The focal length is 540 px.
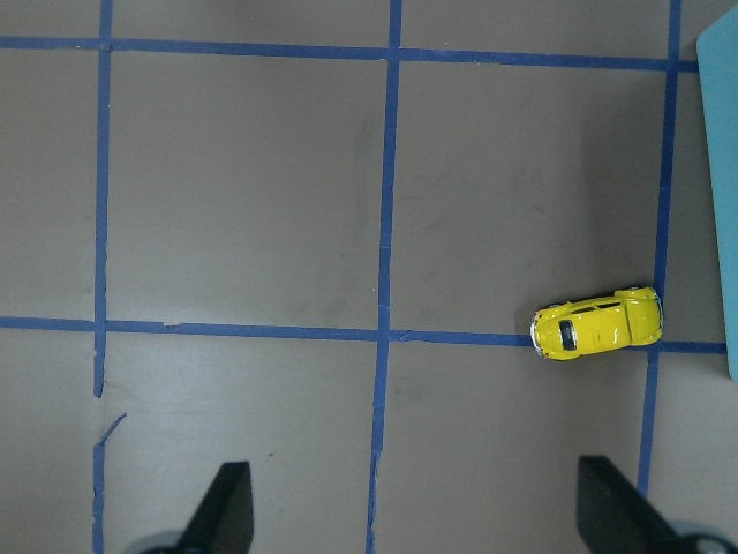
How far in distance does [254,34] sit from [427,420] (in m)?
0.364

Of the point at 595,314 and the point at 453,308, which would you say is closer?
the point at 595,314

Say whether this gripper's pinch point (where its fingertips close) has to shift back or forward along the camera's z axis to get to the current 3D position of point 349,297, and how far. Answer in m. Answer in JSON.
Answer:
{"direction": "forward", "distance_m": 0.307}

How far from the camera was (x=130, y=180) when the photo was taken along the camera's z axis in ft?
1.502

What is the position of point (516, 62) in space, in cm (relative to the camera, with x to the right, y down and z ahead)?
(12.2, -18.1, 45.2)

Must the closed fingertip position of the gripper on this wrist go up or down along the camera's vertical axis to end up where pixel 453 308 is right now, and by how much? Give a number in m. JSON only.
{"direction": "up", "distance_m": 0.030}

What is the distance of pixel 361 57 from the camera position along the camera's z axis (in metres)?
0.451

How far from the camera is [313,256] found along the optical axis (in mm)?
464

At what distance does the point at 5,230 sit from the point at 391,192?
335 millimetres

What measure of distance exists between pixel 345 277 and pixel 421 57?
19.7cm

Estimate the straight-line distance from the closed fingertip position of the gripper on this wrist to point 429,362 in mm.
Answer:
316

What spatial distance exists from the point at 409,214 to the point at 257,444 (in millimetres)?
244

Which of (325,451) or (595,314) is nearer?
(595,314)

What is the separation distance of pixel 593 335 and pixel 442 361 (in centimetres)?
12.7

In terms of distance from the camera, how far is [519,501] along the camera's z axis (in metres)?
0.484

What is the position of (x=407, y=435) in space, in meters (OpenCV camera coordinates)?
(0.032, 0.141, 0.478)

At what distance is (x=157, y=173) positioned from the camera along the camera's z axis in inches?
18.02

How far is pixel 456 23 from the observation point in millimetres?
450

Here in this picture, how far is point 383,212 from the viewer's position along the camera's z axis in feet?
1.515

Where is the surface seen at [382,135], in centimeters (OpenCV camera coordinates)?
(0.9, -12.0, 45.6)

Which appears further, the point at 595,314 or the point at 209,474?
the point at 209,474

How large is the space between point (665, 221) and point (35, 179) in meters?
0.544

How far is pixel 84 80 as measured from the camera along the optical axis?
0.451 meters

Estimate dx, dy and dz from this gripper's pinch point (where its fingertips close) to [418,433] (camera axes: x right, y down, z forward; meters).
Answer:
(0.030, 0.082, 0.318)

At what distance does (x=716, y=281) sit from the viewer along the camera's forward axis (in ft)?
1.536
